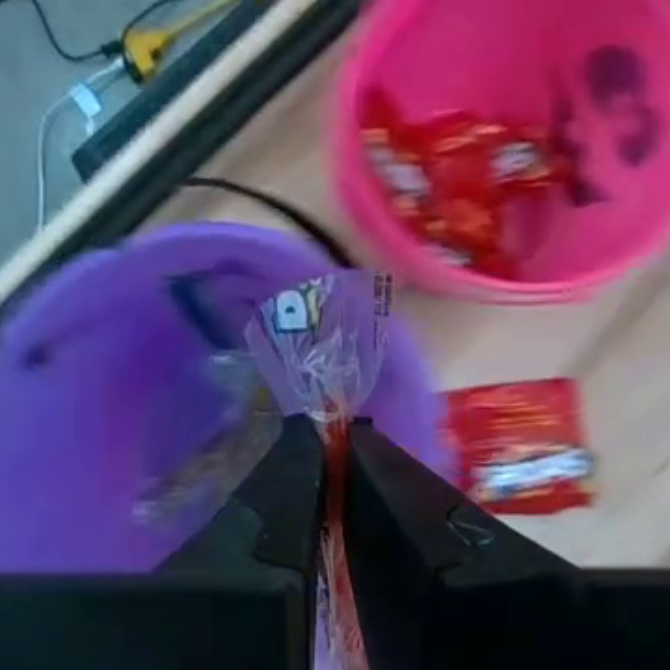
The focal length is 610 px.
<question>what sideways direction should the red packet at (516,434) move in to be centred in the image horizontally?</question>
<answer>Left</answer>
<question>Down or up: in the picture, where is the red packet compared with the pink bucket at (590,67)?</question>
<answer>Down</answer>
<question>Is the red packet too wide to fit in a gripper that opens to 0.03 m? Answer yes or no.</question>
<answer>Yes</answer>
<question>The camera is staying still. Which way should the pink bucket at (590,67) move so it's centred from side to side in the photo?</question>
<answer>Left</answer>
